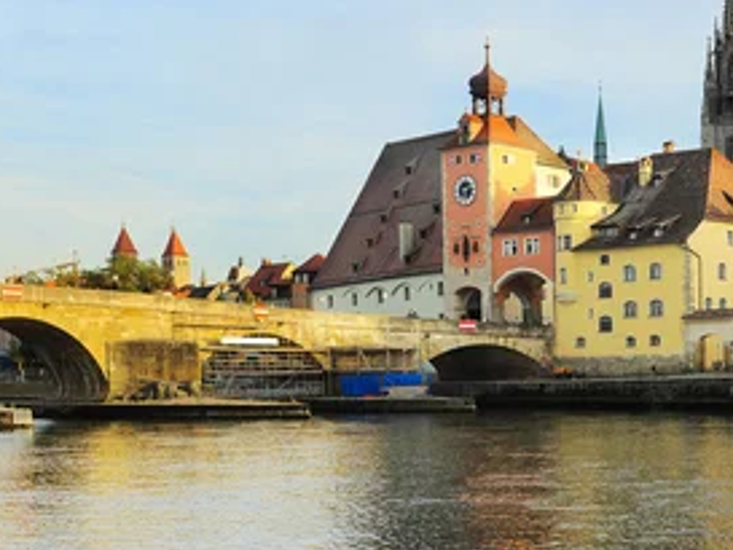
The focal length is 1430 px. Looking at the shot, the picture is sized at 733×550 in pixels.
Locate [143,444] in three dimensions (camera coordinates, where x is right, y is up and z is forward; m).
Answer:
(-7.29, -5.54, 46.99)

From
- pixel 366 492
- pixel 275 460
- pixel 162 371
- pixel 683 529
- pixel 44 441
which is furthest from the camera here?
pixel 162 371

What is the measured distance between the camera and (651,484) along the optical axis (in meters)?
31.6

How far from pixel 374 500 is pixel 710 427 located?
93.8 feet

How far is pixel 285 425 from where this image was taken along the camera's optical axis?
60.1 m

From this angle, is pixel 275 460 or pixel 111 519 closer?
pixel 111 519

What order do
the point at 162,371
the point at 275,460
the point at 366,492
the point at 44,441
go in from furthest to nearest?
the point at 162,371 > the point at 44,441 > the point at 275,460 > the point at 366,492

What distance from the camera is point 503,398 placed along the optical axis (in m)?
79.2

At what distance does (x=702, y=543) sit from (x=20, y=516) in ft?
40.4

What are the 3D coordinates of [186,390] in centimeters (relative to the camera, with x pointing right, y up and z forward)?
(-848, -545, 6765)

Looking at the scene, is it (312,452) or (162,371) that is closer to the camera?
(312,452)

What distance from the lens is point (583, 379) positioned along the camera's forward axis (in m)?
79.7

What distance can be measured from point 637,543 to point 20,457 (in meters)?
23.5

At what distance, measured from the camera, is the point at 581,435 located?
50.6 metres

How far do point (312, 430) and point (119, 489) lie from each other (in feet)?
79.4

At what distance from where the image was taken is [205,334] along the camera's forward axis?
72.2 metres

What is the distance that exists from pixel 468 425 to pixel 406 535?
35.6m

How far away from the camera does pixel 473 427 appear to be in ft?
186

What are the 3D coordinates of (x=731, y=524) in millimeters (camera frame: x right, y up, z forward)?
(6227, -4259, 24229)

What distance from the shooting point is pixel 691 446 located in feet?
144

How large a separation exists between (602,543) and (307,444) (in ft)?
84.0

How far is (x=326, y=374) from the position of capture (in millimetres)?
78879

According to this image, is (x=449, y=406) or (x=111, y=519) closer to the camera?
(x=111, y=519)
